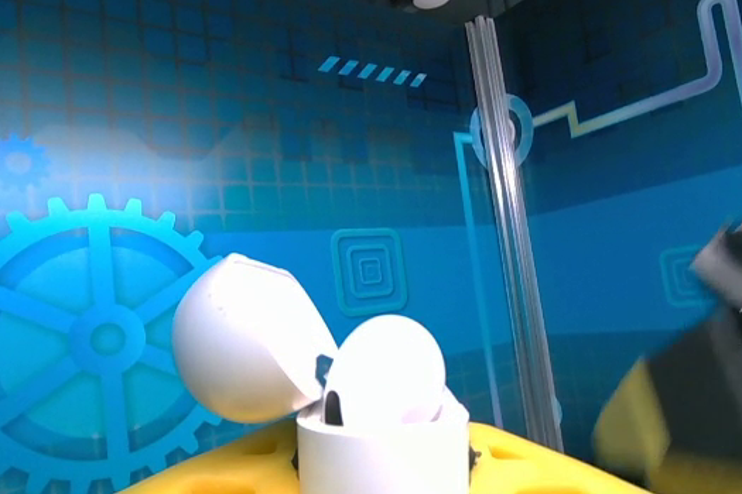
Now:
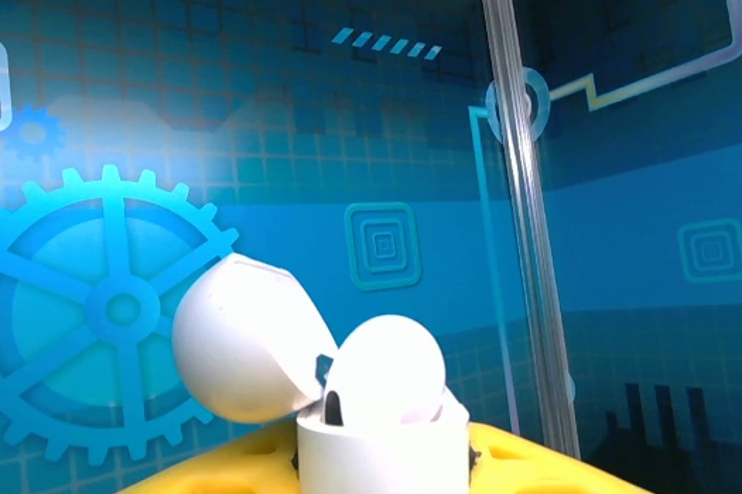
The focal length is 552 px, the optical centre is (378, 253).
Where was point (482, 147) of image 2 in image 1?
[467, 172]
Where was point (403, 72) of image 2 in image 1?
[389, 99]
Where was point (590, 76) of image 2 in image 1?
[571, 104]
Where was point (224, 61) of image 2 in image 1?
[211, 90]
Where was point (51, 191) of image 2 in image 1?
[36, 220]
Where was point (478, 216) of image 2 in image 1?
[464, 241]
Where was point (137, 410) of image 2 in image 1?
[121, 441]
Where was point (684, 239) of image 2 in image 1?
[666, 263]
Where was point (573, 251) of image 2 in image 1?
[557, 275]
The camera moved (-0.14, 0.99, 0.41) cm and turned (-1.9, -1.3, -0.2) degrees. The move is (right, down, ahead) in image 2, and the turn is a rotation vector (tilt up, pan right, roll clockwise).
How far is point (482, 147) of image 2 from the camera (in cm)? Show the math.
Same point in image 1: (467, 172)
Lens distortion: small
Corrected for the turn = (467, 172) rotated by (1.9, 1.3, 0.2) degrees = (481, 153)
Parallax in y = 153 - 147 = 6 px, too small to triangulate
Depth ≈ 86.8 cm
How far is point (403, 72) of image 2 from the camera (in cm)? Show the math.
Same point in image 1: (389, 99)
Lens distortion: small
Corrected for the turn = (389, 99) rotated by (1.9, 1.3, 0.2) degrees = (402, 79)
Parallax in y = 79 - 72 = 7 px, too small to triangulate
Depth ≈ 79.5 cm
